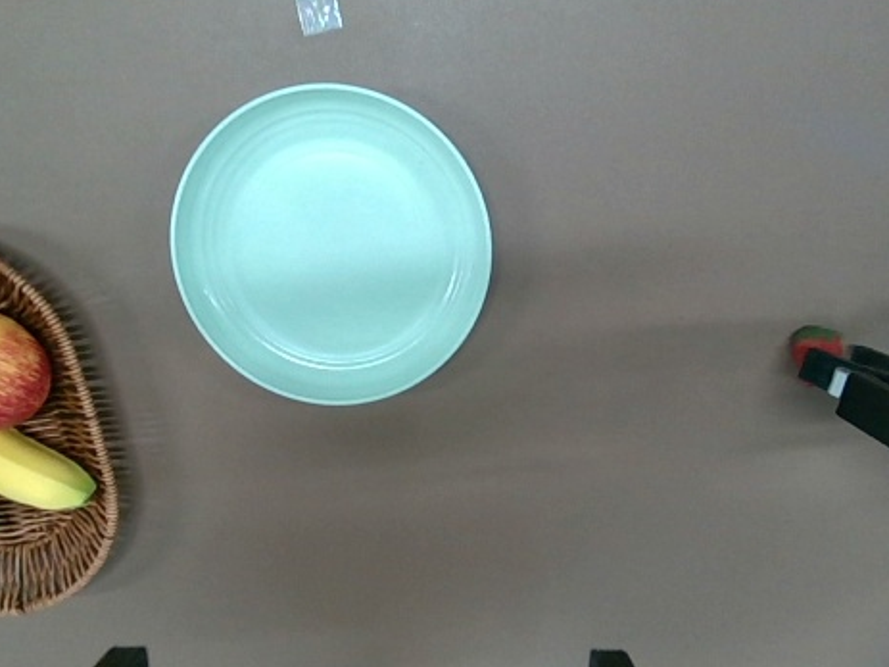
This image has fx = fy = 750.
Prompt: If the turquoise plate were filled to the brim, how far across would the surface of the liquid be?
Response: about 18.7 cm

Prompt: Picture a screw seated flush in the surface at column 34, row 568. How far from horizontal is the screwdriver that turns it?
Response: about 57 degrees

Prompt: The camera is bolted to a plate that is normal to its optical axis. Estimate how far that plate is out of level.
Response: about 16 degrees

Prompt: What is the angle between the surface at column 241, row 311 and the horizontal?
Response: about 22 degrees

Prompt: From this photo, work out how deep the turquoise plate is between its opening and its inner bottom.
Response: about 2.0 cm

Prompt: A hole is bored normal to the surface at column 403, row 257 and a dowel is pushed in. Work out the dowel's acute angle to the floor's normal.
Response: about 2 degrees

